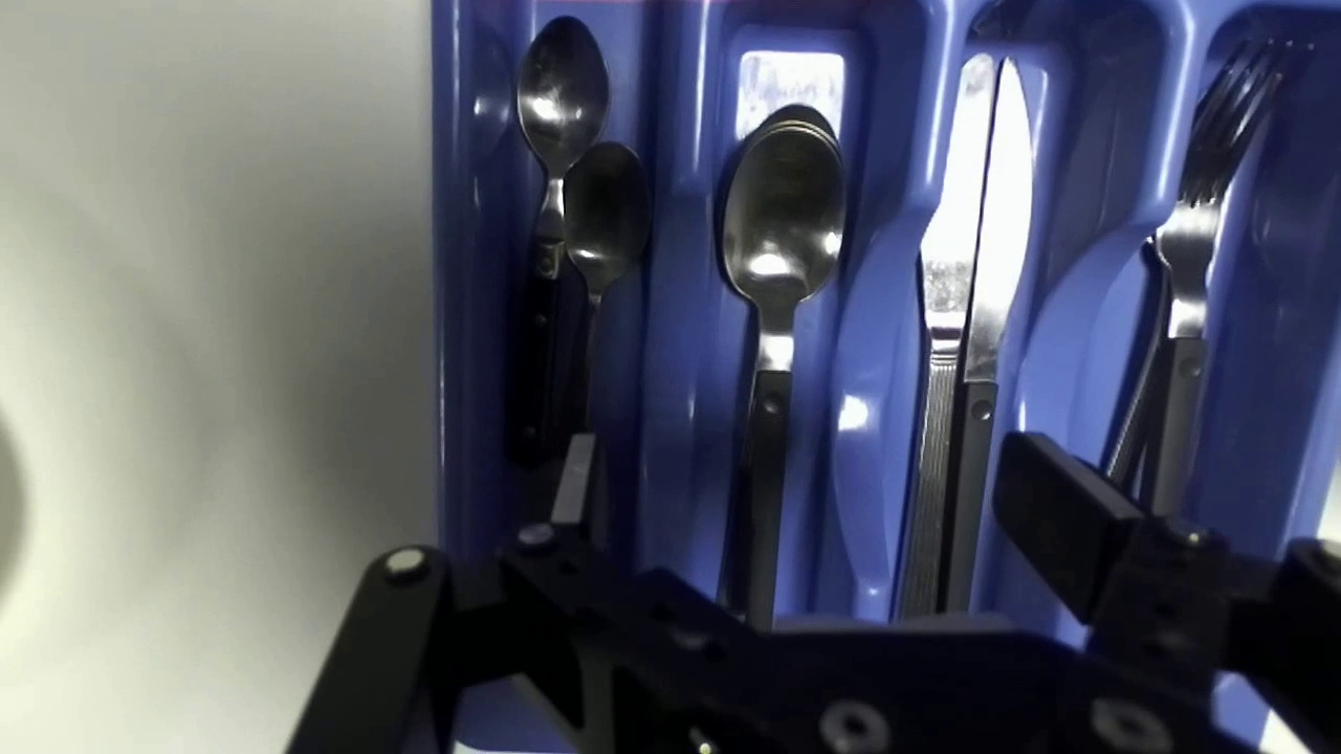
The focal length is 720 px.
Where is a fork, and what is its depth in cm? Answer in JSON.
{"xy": [1236, 103], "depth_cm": 23.0}
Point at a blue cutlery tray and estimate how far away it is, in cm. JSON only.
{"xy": [1119, 59], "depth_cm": 21.2}
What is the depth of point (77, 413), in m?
0.258
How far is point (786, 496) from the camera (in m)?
0.261
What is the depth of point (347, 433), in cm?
26.3
